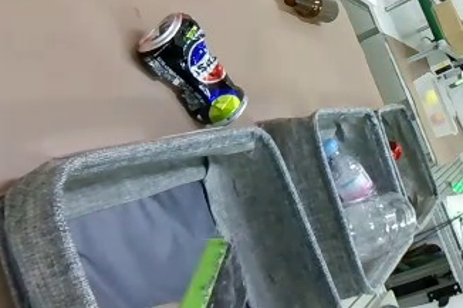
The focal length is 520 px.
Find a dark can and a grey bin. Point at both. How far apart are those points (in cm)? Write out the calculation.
Dark can: pixel (175, 53), depth: about 51.1 cm
Grey bin: pixel (239, 165), depth: about 52.8 cm
Difference in the image plane: about 13.1 cm
Depth difference = 52.8 - 51.1 = 1.7 cm
Total distance = sqrt(difference in the image plane^2 + depth difference^2) = sqrt(13.1^2 + 1.7^2) = 13.2 cm
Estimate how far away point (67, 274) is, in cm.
25.3
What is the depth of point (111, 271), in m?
0.368
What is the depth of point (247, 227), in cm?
53.1
